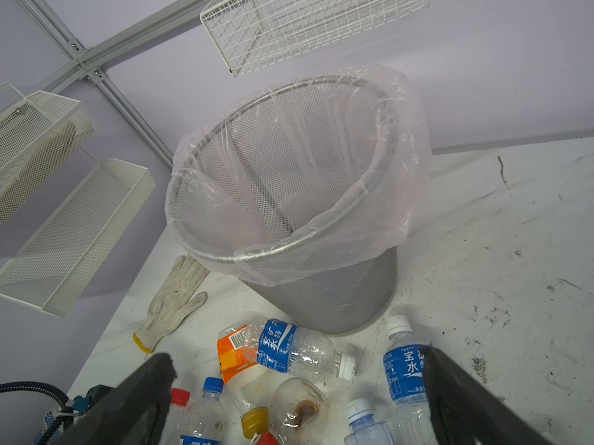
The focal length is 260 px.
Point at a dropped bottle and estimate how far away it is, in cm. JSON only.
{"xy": [203, 426], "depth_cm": 36.4}
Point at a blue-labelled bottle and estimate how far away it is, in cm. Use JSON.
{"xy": [403, 358], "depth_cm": 31.7}
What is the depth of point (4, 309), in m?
0.515
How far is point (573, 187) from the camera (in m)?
0.414
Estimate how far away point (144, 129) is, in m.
0.762
